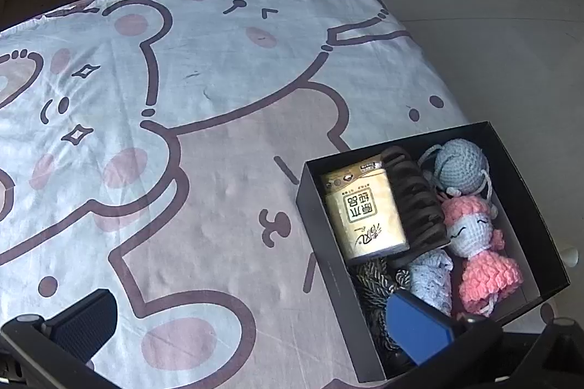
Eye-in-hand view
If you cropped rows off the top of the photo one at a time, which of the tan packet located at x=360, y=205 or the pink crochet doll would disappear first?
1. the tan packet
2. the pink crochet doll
1.
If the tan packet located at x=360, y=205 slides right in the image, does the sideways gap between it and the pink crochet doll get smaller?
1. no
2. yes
2.
